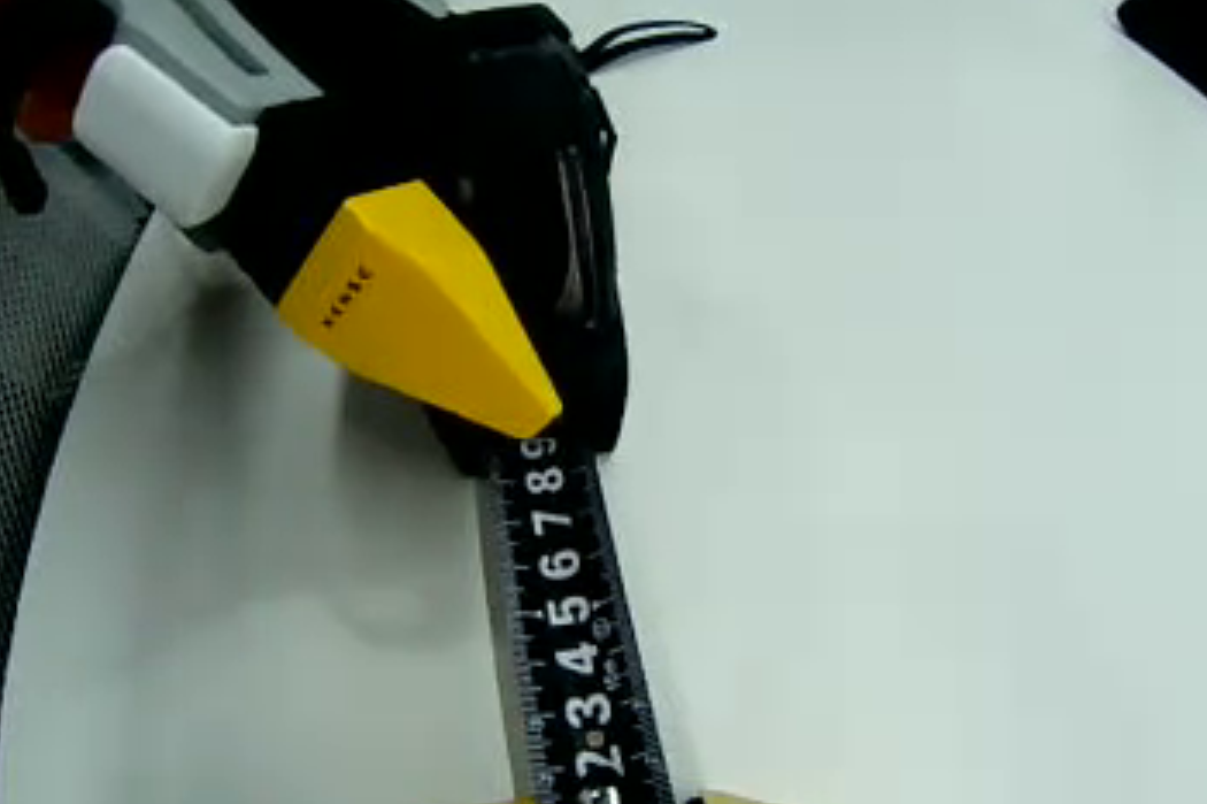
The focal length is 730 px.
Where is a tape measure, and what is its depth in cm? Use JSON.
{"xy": [574, 678], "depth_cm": 12.6}
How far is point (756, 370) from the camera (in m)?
0.182
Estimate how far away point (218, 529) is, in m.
0.162
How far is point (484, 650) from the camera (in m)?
0.144
